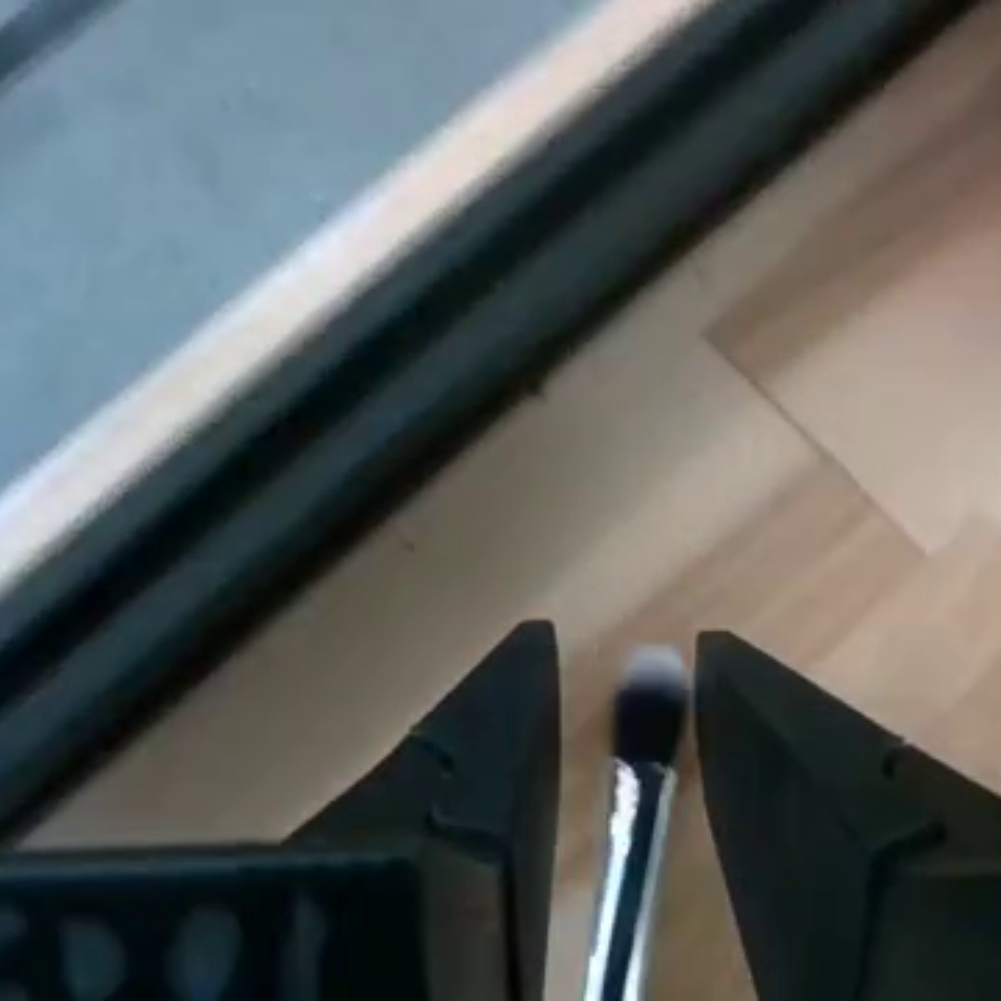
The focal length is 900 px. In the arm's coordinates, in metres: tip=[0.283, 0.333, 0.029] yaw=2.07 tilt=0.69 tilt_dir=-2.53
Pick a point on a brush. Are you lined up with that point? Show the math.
Brush: at (654, 679)
Going straight down, the gripper lands at: (640, 681)
Offset right in the picture ≈ 0.002 m
Offset up in the picture ≈ 0.000 m
Picture right, in the arm's axes = (cos(yaw), sin(yaw)) = (cos(2.07), sin(2.07)) = (-0.479, 0.878)
Picture up, in the arm's axes = (-sin(yaw), cos(yaw)) = (-0.878, -0.479)
Move = offset right × picture right + offset up × picture up = 0.002 × (-0.479, 0.878) + 0.000 × (-0.878, -0.479) = (-0.001, 0.002) m
New position = tip + move = (0.283, 0.333) + (-0.001, 0.002) = (0.282, 0.335) m
Distance to move = √((-0.001)² + 0.002²) = 0.002 m
Lined up (within 0.02 m)? 0.002 < 0.02, so yes
